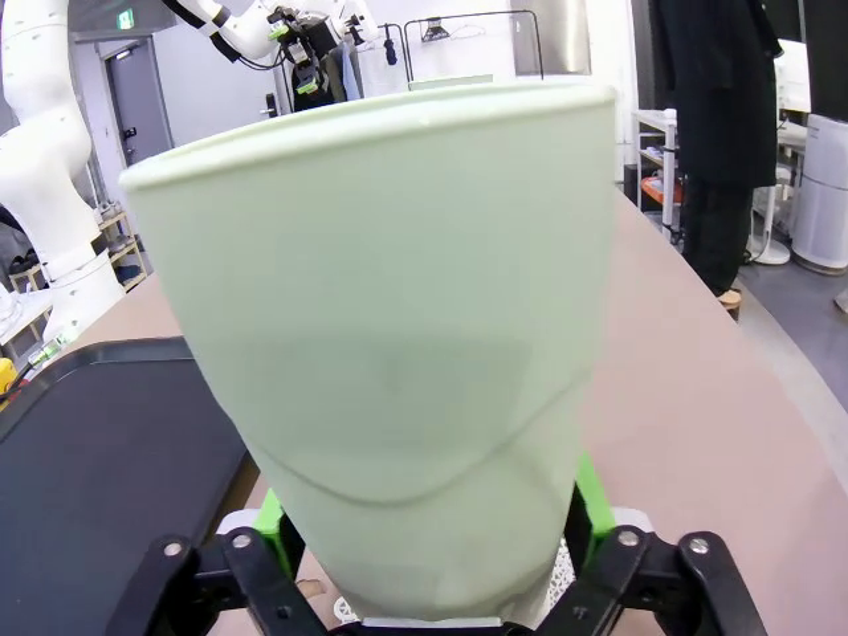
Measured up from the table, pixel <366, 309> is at 0.135 meters.
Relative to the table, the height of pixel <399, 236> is 0.143 meters.
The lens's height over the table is 0.160 meters.
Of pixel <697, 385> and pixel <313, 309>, pixel <313, 309> is higher.
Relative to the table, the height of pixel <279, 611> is 0.082 meters.
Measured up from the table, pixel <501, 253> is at 0.139 meters.
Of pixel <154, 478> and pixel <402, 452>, pixel <402, 452> is higher.
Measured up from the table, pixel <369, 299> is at 0.136 meters.
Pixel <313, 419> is 0.118 meters above the table.
